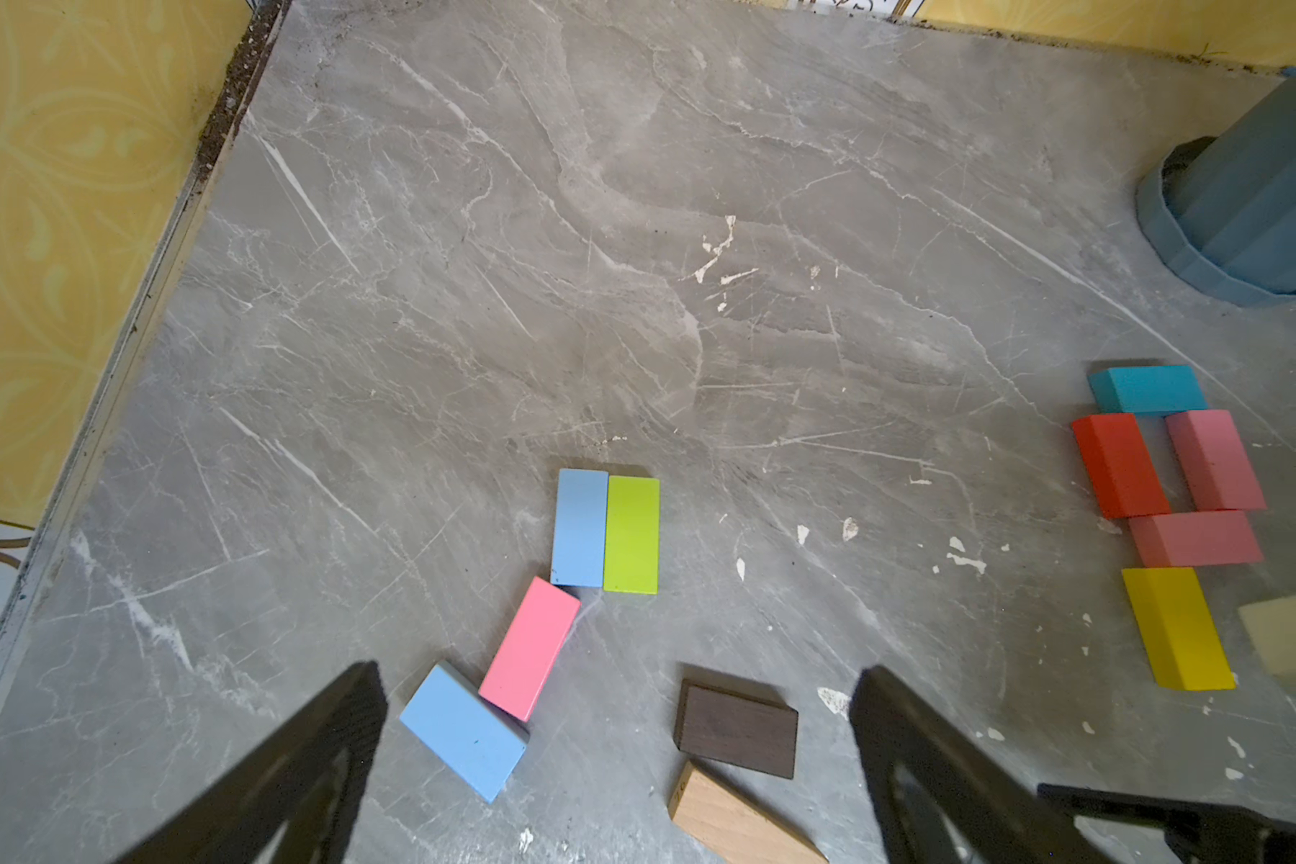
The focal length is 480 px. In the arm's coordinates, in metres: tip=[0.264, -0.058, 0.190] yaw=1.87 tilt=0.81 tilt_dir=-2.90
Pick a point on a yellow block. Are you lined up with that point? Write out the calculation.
Yellow block: pixel (1168, 607)
Going straight down, the gripper lands at: (587, 631)
Error right in the picture ≈ 0.331 m
Error up in the picture ≈ 0.011 m
Picture right, in the arm's axes = (cos(yaw), sin(yaw)) = (cos(1.87), sin(1.87)) = (-0.295, 0.956)
Picture up, in the arm's axes = (-sin(yaw), cos(yaw)) = (-0.956, -0.295)
Move = error right * picture right + error up * picture up = 0.331 * (-0.295, 0.956) + 0.011 * (-0.956, -0.295) = (-0.108, 0.313) m
New position = tip + move = (0.264, -0.058) + (-0.108, 0.313) = (0.156, 0.255) m
Distance to move = sqrt((-0.108)^2 + 0.313^2) = 0.331 m
Lined up (within 0.02 m)? 0.331 >= 0.02, so no
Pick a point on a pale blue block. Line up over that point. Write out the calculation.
Pale blue block: pixel (468, 733)
Going straight down, the gripper lands at: (587, 631)
Error right in the picture ≈ -0.059 m
Error up in the picture ≈ -0.042 m
Picture right, in the arm's axes = (cos(yaw), sin(yaw)) = (cos(1.87), sin(1.87)) = (-0.295, 0.956)
Picture up, in the arm's axes = (-sin(yaw), cos(yaw)) = (-0.956, -0.295)
Move = error right * picture right + error up * picture up = -0.059 * (-0.295, 0.956) + (-0.042) * (-0.956, -0.295) = (0.058, -0.044) m
New position = tip + move = (0.264, -0.058) + (0.058, -0.044) = (0.322, -0.102) m
Distance to move = sqrt(0.058^2 + (-0.044)^2) = 0.073 m
Lined up before moving (within 0.02 m)? 0.073 >= 0.02, so no
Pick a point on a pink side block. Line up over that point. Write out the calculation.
Pink side block: pixel (540, 628)
Going straight down, the gripper lands at: (587, 631)
Error right in the picture ≈ -0.025 m
Error up in the picture ≈ 0.003 m
Picture right, in the arm's axes = (cos(yaw), sin(yaw)) = (cos(1.87), sin(1.87)) = (-0.295, 0.956)
Picture up, in the arm's axes = (-sin(yaw), cos(yaw)) = (-0.956, -0.295)
Move = error right * picture right + error up * picture up = -0.025 * (-0.295, 0.956) + 0.003 * (-0.956, -0.295) = (0.005, -0.025) m
New position = tip + move = (0.264, -0.058) + (0.005, -0.025) = (0.269, -0.083) m
Distance to move = sqrt(0.005^2 + (-0.025)^2) = 0.025 m
Lined up before moving (within 0.02 m)? 0.025 >= 0.02, so no
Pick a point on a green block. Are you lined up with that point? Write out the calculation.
Green block: pixel (636, 493)
Going straight down, the gripper lands at: (587, 631)
Error right in the picture ≈ 0.027 m
Error up in the picture ≈ 0.070 m
Picture right, in the arm's axes = (cos(yaw), sin(yaw)) = (cos(1.87), sin(1.87)) = (-0.295, 0.956)
Picture up, in the arm's axes = (-sin(yaw), cos(yaw)) = (-0.956, -0.295)
Move = error right * picture right + error up * picture up = 0.027 * (-0.295, 0.956) + 0.070 * (-0.956, -0.295) = (-0.075, 0.005) m
New position = tip + move = (0.264, -0.058) + (-0.075, 0.005) = (0.189, -0.053) m
Distance to move = sqrt((-0.075)^2 + 0.005^2) = 0.075 m
Lined up (within 0.02 m)? 0.075 >= 0.02, so no
